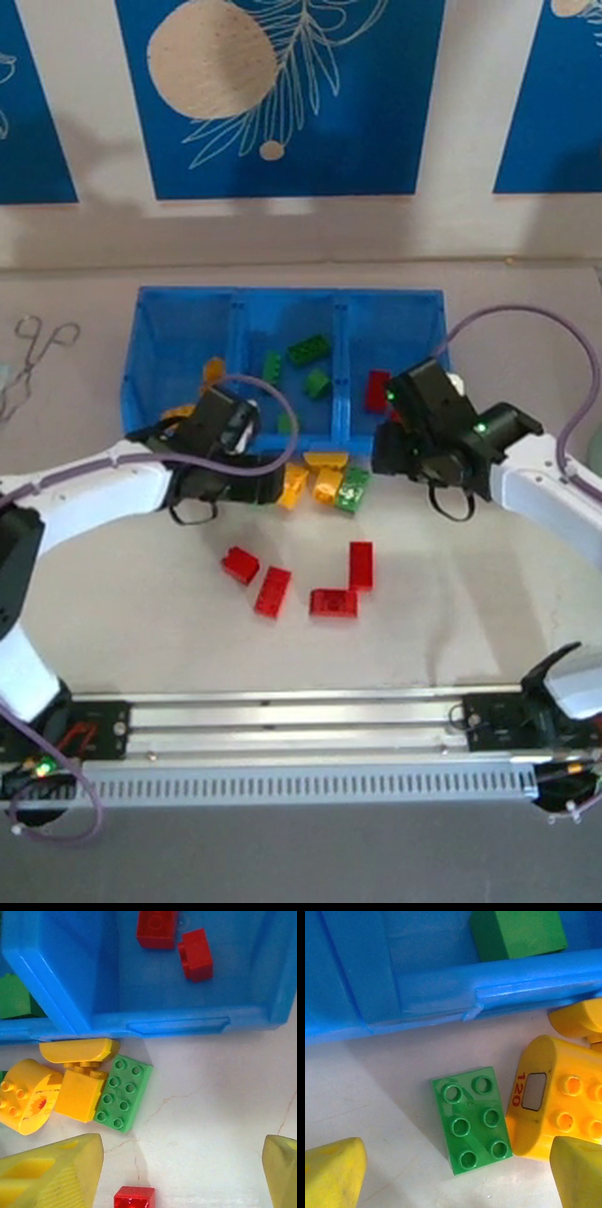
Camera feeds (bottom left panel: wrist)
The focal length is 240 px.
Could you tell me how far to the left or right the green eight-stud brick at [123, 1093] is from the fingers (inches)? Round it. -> 2 inches left
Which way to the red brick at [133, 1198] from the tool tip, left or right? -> left
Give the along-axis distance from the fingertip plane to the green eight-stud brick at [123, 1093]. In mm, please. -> 108 millimetres
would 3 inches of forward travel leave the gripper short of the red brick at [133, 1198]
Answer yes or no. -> no
